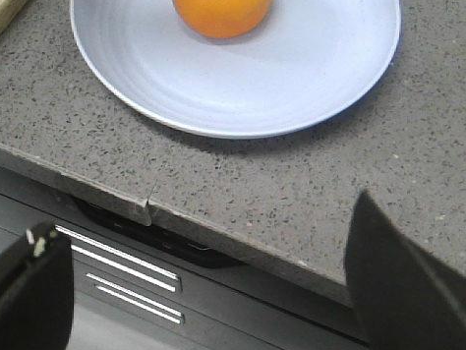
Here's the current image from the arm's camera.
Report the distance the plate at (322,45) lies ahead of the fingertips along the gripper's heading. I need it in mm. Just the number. 249
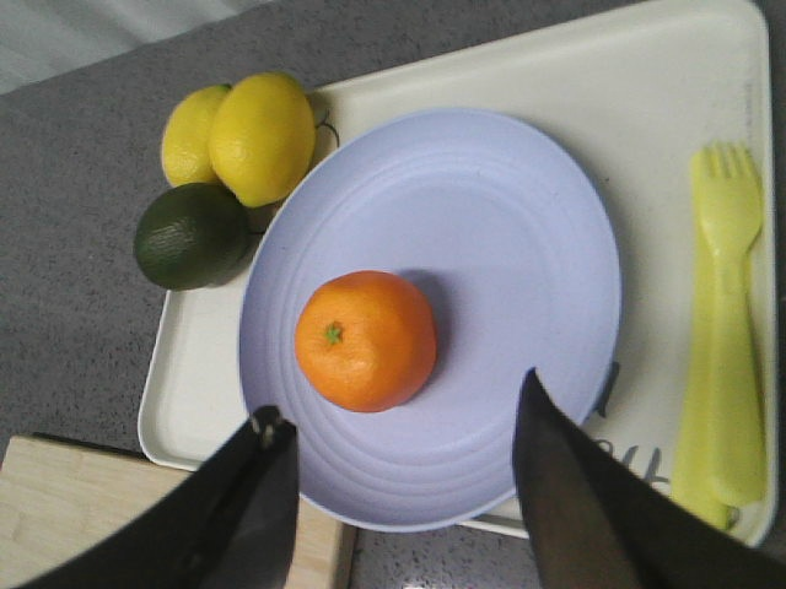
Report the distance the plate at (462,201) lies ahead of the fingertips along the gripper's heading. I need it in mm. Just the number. 243
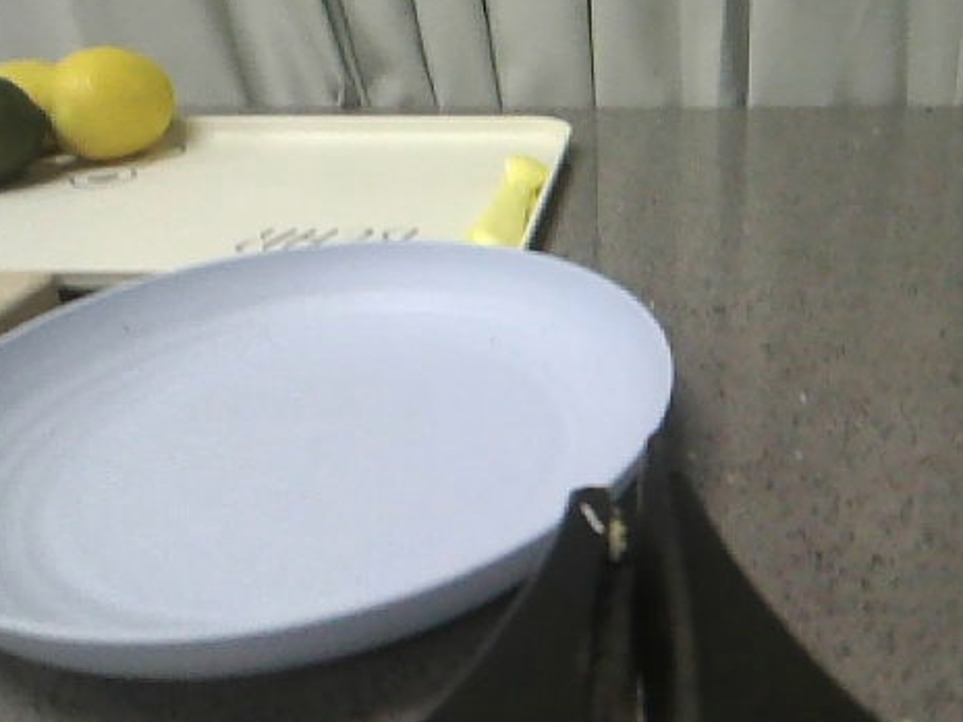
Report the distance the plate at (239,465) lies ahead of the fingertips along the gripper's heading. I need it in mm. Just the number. 179
